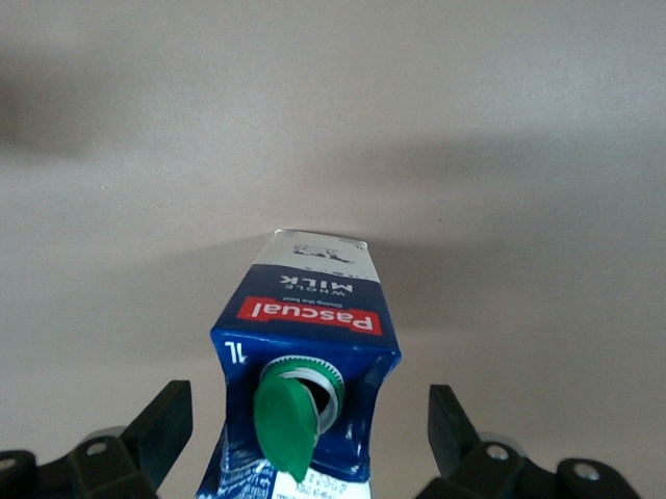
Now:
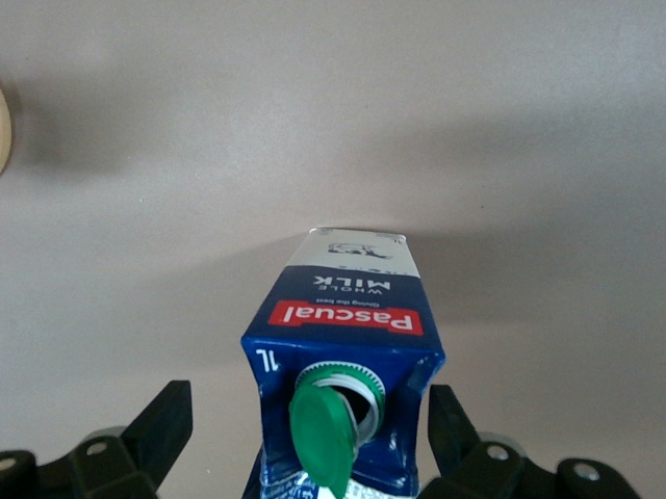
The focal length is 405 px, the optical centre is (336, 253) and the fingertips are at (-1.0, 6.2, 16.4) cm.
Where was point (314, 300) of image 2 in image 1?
[281, 298]
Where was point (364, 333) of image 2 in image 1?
[328, 330]
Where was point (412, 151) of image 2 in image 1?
[378, 162]
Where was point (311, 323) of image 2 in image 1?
[278, 319]
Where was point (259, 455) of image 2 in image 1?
[220, 443]
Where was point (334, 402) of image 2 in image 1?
[299, 393]
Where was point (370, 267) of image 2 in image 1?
[334, 270]
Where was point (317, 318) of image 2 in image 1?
[284, 315]
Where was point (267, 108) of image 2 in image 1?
[242, 108]
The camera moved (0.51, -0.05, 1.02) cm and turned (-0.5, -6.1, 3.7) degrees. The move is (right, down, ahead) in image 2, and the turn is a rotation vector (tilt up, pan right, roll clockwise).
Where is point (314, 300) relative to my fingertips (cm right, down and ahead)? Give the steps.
Same point in image 1: (281, 298)
Lens distortion: small
Without the rotation = (281, 298) rotated by (0.5, 6.1, -3.7) degrees = (327, 296)
Parallax in x = 327 - 314 = 13 px
Pixels from centre = 327 - 336 = -9 px
Depth = (focal length * move right - pixels from centre * move ahead) / parallax = (405 * 0.51 - (-9) * 1.02) / 13 = (206.55 - (-9.18)) / 13 = 215.73 / 13 = 16.6 cm
Right of the camera = (x - centre x) * depth / focal length = (314 - 336) * 16.6 / 405 = -0.9 cm
Down from the camera = (y - centre y) * depth / focal length = (300 - 253) * 16.6 / 405 = 1.9 cm
Offset = (right, down, depth) - fingertips = (-0.9, 1.9, 16.6) - (-1.0, 6.2, 16.4) = (0.1, -4.3, 0.2) cm
If I closed now, would that point be between the fingertips? no
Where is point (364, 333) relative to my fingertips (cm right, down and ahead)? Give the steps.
Same point in image 1: (328, 330)
Lens distortion: small
Without the rotation = (328, 330) rotated by (0.5, 6.1, -3.7) degrees = (376, 326)
Parallax in x = 376 - 364 = 12 px
Pixels from centre = 376 - 336 = 40 px
Depth = (focal length * move right - pixels from centre * move ahead) / parallax = (405 * 0.51 - 40 * 1.02) / 12 = (206.55 - 40.8) / 12 = 165.75 / 12 = 13.8 cm
Right of the camera = (x - centre x) * depth / focal length = (364 - 336) * 13.8 / 405 = 1.0 cm
Down from the camera = (y - centre y) * depth / focal length = (333 - 253) * 13.8 / 405 = 2.7 cm
Offset = (right, down, depth) - fingertips = (1.0, 2.7, 13.8) - (-1.0, 6.2, 16.4) = (2.0, -3.5, -2.6) cm
If I closed now, would that point be between the fingertips? no
